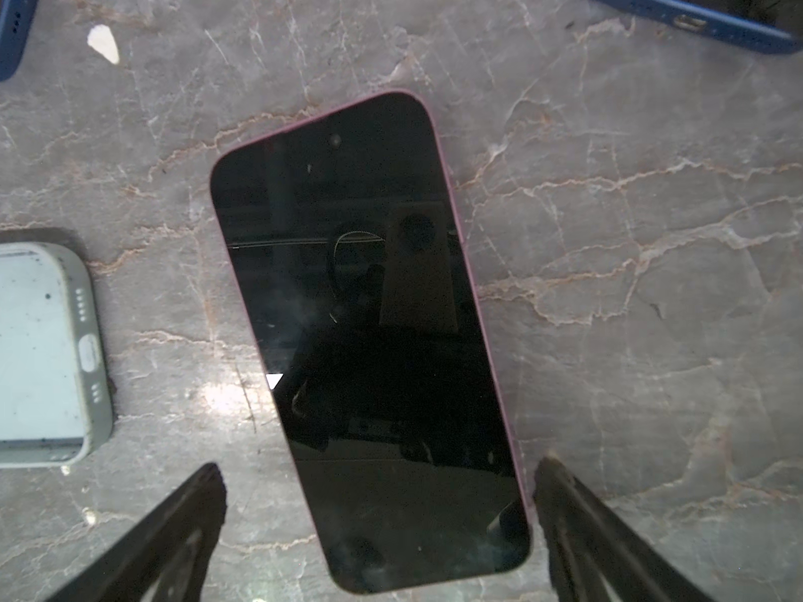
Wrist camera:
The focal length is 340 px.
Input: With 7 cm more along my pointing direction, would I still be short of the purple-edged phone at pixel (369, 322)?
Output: No
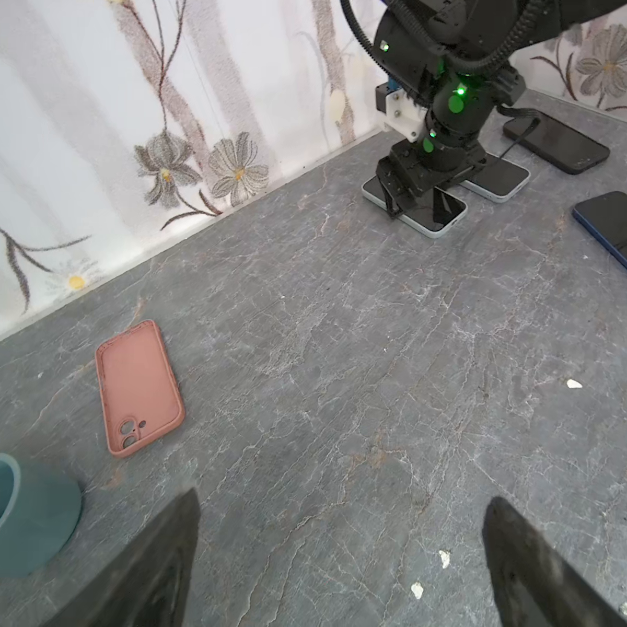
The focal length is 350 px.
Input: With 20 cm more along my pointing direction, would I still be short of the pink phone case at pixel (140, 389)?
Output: Yes
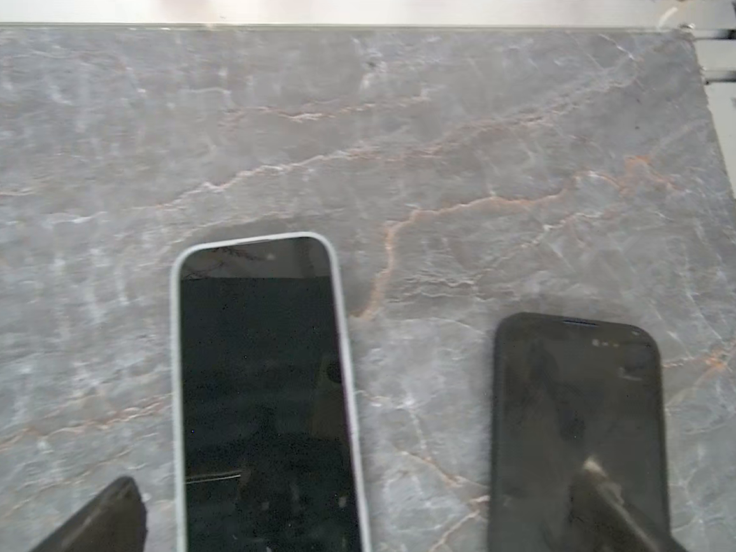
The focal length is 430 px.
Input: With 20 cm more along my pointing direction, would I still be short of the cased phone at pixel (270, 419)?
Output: No
